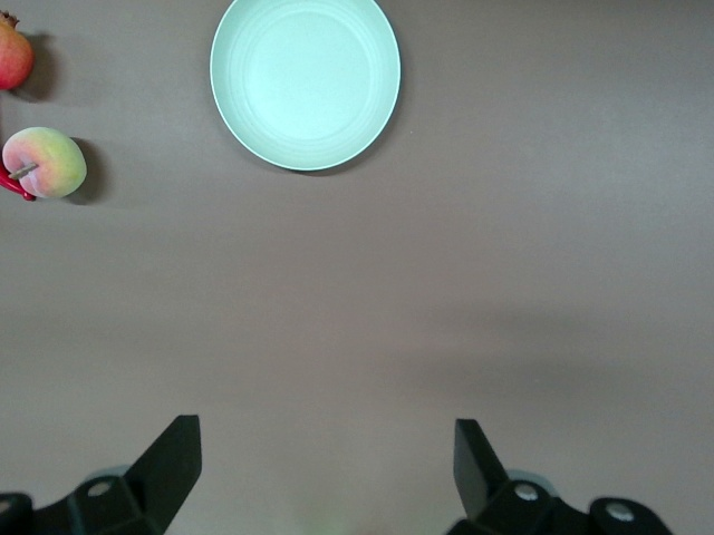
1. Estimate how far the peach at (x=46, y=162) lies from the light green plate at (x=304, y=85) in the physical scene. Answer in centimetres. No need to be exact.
Roughly 31cm in a straight line.
